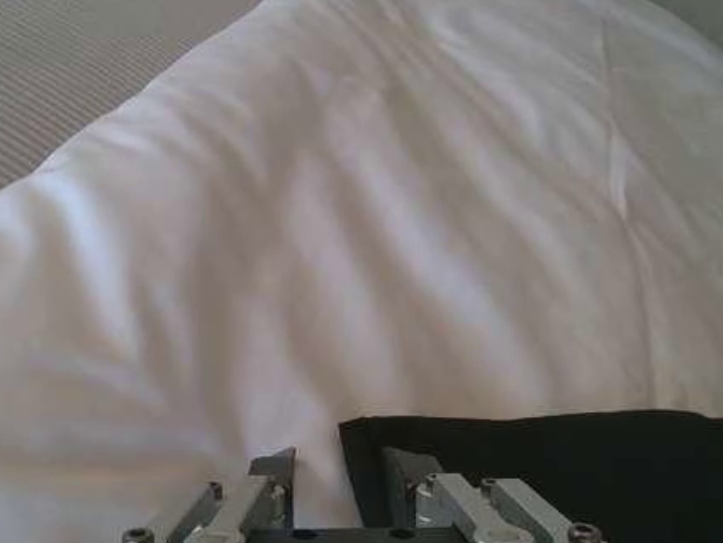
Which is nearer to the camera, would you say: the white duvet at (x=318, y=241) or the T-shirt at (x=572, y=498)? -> T-shirt
